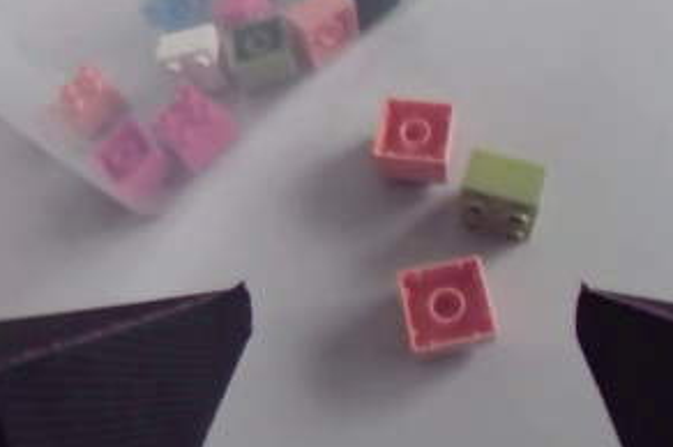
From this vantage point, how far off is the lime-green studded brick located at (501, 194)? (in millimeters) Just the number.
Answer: 197
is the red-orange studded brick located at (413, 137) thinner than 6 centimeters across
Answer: yes
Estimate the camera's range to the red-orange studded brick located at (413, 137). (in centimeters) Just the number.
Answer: 23.4
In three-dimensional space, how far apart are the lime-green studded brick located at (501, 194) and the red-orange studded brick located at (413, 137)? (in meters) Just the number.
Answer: 0.055
